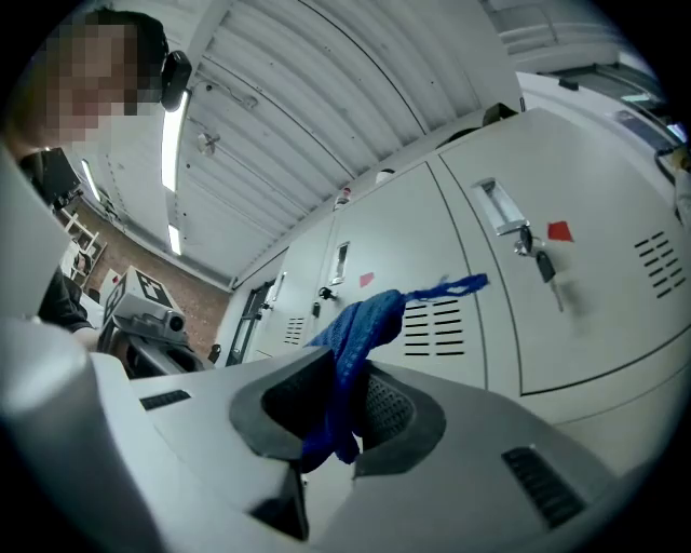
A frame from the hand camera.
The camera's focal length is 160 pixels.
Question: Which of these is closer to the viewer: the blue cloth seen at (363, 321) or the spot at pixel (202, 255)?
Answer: blue cloth seen at (363, 321)

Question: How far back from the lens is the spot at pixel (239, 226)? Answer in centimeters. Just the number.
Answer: 218.6

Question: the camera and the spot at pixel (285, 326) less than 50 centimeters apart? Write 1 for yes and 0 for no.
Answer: 1

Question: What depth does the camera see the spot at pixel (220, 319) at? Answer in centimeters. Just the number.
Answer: 377.4

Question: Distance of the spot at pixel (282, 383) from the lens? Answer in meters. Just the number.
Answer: 0.060

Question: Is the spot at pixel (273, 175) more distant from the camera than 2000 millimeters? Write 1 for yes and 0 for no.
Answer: 0

